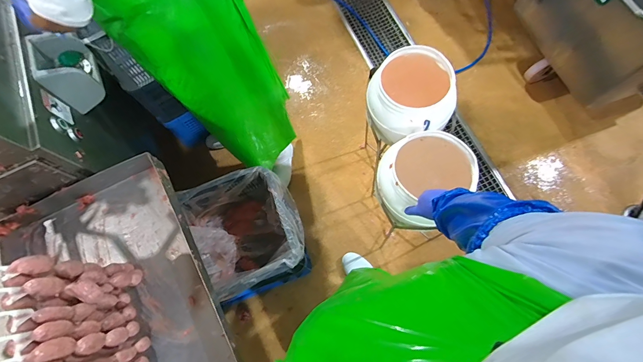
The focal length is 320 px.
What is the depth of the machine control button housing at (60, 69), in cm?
86.3
